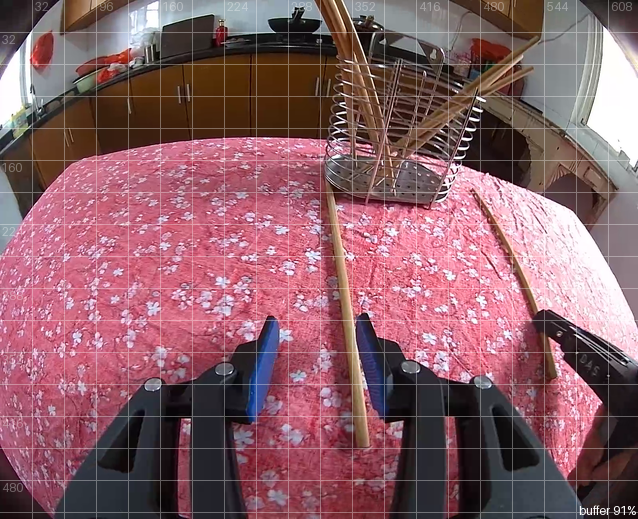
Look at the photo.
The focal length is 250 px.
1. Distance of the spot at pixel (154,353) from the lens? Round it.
12 centimeters
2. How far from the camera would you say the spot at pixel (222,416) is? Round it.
5 centimeters
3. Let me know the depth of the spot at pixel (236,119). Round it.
113 centimeters
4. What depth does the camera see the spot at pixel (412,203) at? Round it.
24 centimeters
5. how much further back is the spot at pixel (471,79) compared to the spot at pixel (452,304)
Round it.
102 centimeters
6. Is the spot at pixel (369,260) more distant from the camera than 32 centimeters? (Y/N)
N
